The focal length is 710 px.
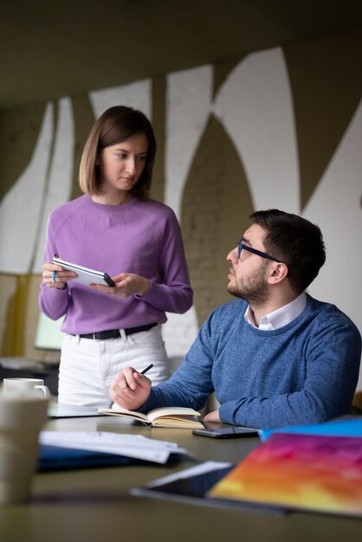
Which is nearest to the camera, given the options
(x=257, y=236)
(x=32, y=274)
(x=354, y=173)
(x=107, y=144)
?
(x=257, y=236)

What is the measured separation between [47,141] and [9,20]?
1.89 m

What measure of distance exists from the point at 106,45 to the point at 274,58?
4.21 feet

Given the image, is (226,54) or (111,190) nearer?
(111,190)

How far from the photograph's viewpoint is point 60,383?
7.72 ft

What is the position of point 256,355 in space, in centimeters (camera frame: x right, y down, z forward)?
(19, 22, 182)

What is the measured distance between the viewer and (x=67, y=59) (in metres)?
5.80

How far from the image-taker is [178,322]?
18.9 feet

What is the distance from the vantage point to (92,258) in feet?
7.89

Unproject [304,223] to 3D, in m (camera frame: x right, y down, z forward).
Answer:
(0.35, -0.13, 2.01)

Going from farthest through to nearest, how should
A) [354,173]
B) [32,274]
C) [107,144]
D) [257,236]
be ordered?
[32,274] > [354,173] > [107,144] > [257,236]

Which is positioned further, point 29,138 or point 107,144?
point 29,138

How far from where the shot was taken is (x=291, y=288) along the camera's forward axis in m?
2.00

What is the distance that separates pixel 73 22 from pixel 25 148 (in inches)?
85.6

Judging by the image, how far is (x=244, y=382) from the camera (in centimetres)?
183

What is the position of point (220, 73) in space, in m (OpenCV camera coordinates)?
(0.31, -1.58, 5.70)

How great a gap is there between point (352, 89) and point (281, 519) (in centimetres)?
459

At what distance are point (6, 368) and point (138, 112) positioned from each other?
2.65 m

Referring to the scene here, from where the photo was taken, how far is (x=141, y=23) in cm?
503

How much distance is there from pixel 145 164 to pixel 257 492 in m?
1.82

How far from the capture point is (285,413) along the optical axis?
60.6 inches

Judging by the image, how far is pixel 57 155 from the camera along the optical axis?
6715mm

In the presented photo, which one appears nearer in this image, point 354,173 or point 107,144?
point 107,144
